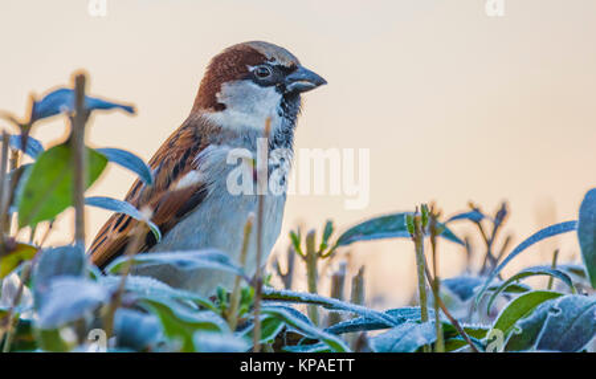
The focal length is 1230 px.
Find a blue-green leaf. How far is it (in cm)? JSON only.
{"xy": [183, 261], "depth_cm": 30.8}
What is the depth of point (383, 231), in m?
0.418
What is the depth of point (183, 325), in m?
0.306
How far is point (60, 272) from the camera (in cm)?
31.2
